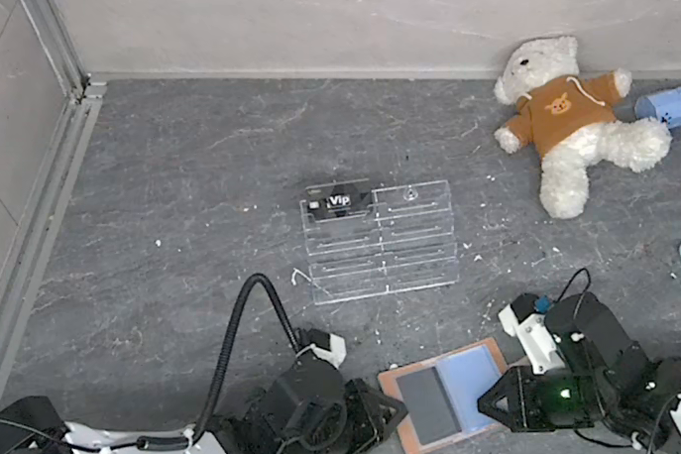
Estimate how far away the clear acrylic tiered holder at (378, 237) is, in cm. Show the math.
Endpoints: (374, 182), (383, 292)
Physical span ≈ 15.1 cm
Span in the image = √((383 - 374)² + (292 - 182)²) = 110 px
Focal length ≈ 720 px
Depth = focal length × physical span / span in the image = 720 × 15.1 / 110 = 98.8 cm
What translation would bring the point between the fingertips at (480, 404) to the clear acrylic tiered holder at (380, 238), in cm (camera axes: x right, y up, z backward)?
-12.0, 18.2, -11.3
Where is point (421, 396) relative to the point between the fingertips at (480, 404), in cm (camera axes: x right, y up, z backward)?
-6.8, 0.2, -2.3
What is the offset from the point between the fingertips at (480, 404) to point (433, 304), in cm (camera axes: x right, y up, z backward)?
-4.8, 9.3, -11.1
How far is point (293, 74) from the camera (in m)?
1.25
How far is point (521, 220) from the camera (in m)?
1.05
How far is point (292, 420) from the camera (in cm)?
68.0
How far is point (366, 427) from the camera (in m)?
0.76
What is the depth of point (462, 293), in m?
0.98
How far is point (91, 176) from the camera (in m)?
1.10
